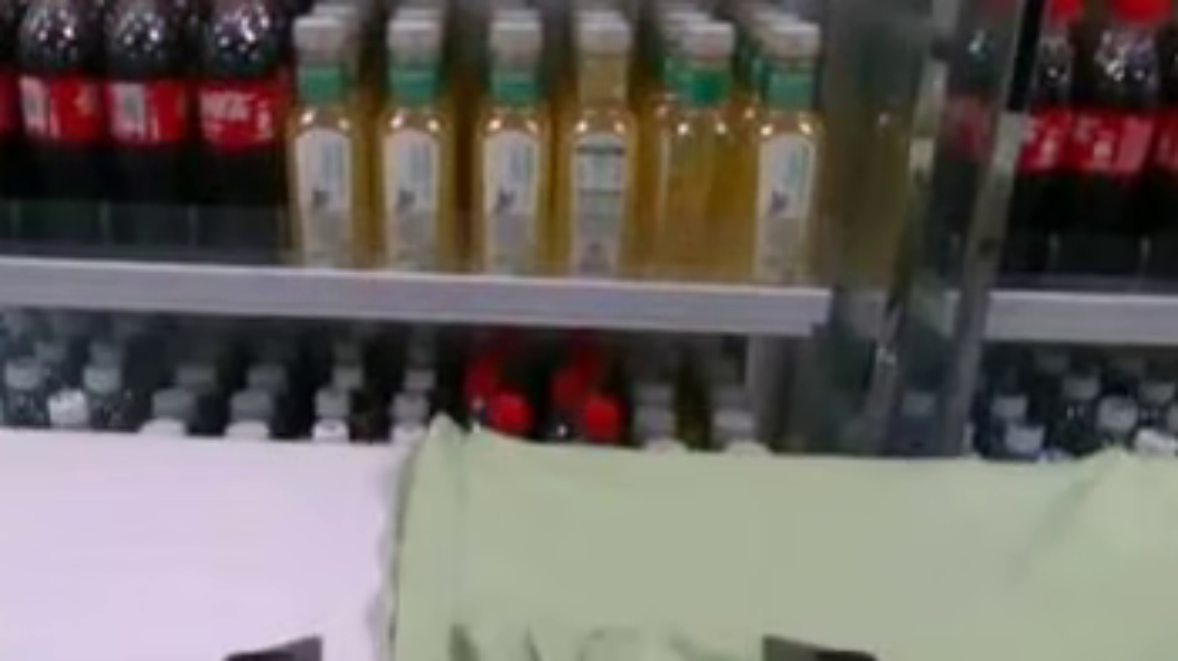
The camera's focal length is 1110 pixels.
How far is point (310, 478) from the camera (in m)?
0.399
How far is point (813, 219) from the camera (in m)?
0.872
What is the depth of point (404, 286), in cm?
87.1
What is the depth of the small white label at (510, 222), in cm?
86.6
